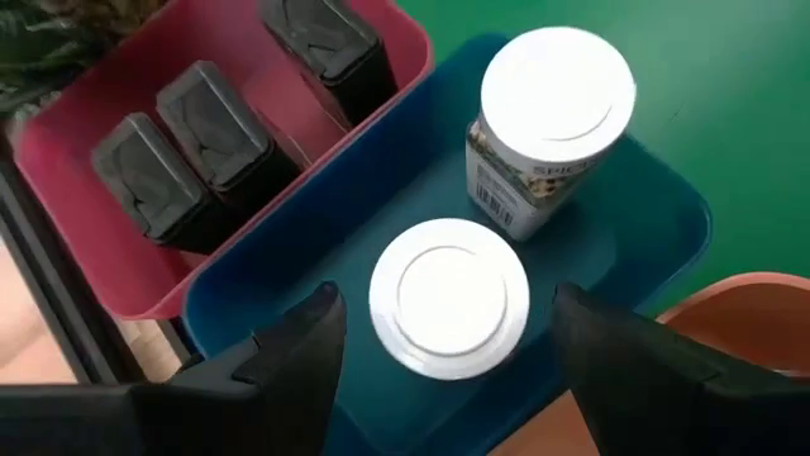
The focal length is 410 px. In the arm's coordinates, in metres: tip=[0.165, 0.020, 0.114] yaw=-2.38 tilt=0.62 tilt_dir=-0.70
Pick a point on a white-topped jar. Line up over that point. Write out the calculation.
White-topped jar: at (451, 298)
Going straight down, the gripper lands at: (446, 306)
Error right in the picture ≈ 0.001 m
Error up in the picture ≈ 0.001 m
Picture right, in the arm's axes = (cos(yaw), sin(yaw)) = (cos(-2.38), sin(-2.38)) = (-0.724, -0.690)
Picture up, in the arm's axes = (-sin(yaw), cos(yaw)) = (0.690, -0.724)
Move = error right * picture right + error up * picture up = 0.001 * (-0.724, -0.690) + 0.001 * (0.690, -0.724) = (0.000, -0.001) m
New position = tip + move = (0.165, 0.020) + (0.000, -0.001) = (0.165, 0.019) m
Distance to move = sqrt(0.000^2 + (-0.001)^2) = 0.001 m
Lined up to begin with (within 0.02 m)? 0.001 < 0.02, so yes
